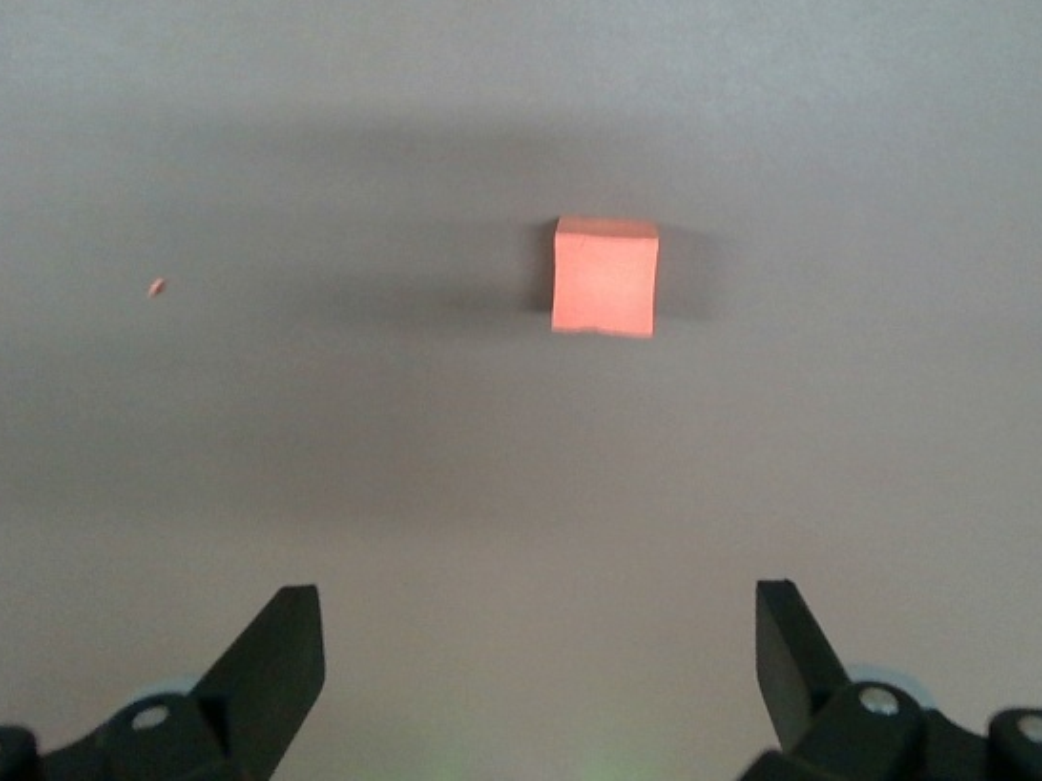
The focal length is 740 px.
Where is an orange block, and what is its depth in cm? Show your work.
Pixel: (604, 275)
Endpoints: (553, 273), (656, 280)
Apparent span = √((656 − 553)² + (280 − 273)²) = 103 px
Actual span ≈ 6.2 cm
Depth = focal length × actual span / apparent span = 740 × 6.2 / 103 = 44.5 cm
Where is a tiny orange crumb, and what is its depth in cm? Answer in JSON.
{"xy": [157, 285], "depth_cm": 52.3}
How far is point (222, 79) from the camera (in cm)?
47.5
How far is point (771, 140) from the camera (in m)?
0.473
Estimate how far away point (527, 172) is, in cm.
48.7
